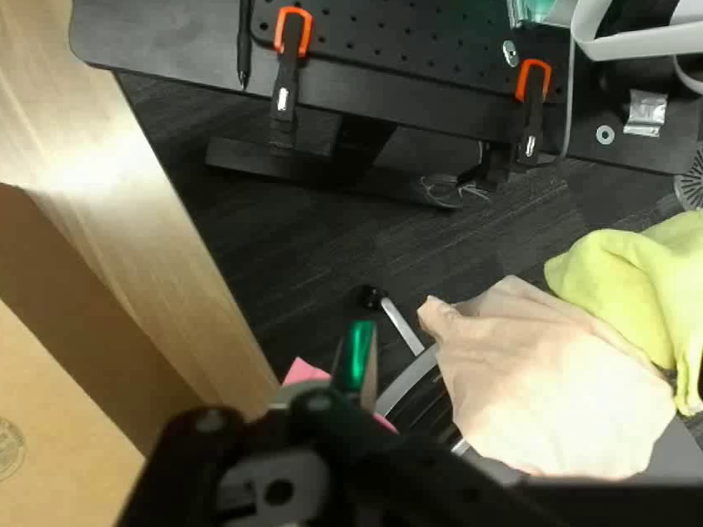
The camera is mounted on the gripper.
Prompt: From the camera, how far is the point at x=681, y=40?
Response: 44.4cm, roughly.

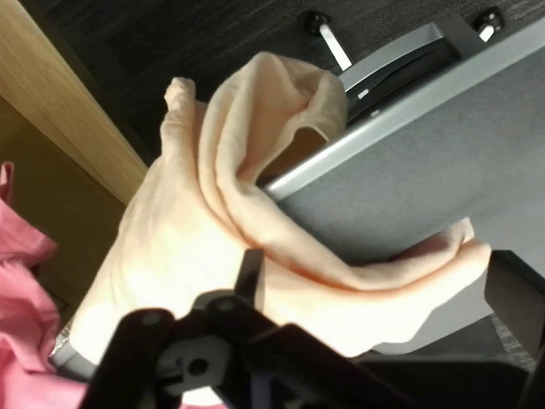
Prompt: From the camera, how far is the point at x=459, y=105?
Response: 14.2cm, roughly.

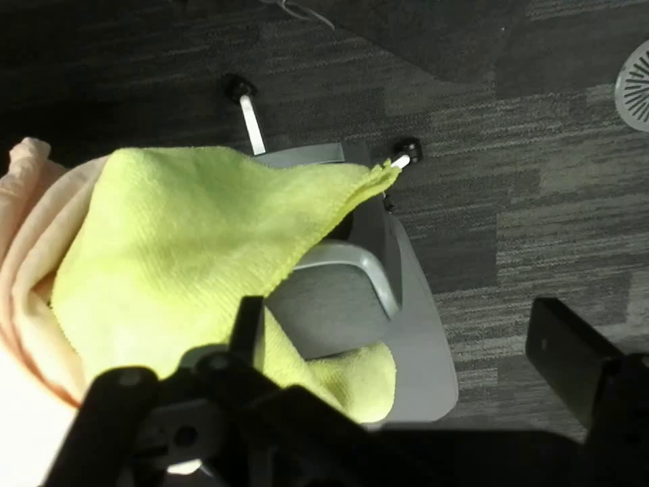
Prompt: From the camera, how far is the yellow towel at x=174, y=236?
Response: 19.1cm, roughly.

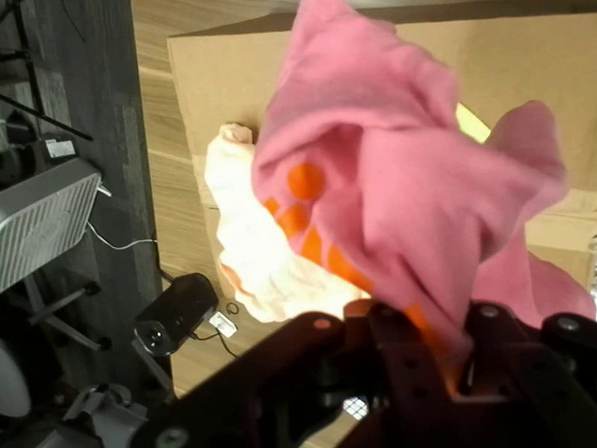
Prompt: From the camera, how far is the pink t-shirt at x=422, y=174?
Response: 13.1cm, roughly.

